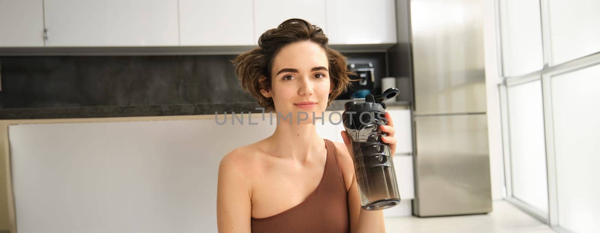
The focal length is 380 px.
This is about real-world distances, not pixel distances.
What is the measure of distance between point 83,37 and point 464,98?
2.63m

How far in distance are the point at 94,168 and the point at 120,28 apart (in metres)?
1.28

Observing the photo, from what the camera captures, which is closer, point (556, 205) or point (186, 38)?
point (556, 205)

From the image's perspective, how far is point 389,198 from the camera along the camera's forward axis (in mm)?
847

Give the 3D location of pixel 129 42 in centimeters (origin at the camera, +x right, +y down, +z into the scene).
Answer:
(-121, -52, 265)

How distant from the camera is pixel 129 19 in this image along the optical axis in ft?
8.63

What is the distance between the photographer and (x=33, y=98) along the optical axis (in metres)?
2.92

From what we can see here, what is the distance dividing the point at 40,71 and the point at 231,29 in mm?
1570

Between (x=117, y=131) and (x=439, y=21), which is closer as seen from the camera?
(x=117, y=131)

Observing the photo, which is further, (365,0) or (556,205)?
(365,0)

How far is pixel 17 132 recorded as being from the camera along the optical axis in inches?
69.2

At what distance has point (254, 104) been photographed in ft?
5.80

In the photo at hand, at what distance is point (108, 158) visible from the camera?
1.74m

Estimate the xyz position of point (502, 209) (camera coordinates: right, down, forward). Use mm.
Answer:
(1489, 681, 2760)

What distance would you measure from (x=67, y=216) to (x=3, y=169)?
380 millimetres

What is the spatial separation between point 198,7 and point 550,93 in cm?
231

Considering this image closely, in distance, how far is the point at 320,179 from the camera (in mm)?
1161

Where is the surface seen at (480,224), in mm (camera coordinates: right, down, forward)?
(1092, 651, 2271)

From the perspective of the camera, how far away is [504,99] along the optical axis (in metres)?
3.07

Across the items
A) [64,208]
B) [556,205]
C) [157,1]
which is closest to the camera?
[64,208]

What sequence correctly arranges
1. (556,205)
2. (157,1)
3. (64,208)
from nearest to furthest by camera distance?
(64,208) < (556,205) < (157,1)

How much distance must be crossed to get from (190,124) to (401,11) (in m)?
1.74

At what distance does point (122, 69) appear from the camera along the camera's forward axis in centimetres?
298
